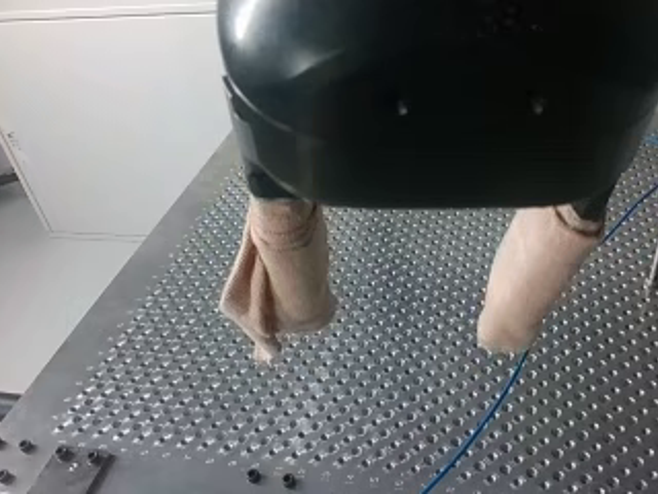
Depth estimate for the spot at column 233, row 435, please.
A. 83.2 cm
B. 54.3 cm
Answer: B. 54.3 cm
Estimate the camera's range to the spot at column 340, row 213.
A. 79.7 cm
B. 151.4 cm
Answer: A. 79.7 cm
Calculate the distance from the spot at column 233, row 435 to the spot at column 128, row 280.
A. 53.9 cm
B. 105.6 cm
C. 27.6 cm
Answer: C. 27.6 cm
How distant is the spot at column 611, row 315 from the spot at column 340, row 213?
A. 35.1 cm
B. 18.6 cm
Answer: A. 35.1 cm
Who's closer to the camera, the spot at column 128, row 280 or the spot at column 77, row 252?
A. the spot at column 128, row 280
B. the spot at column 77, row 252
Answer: A. the spot at column 128, row 280
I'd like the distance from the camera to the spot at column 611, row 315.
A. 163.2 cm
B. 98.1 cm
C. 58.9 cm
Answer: C. 58.9 cm
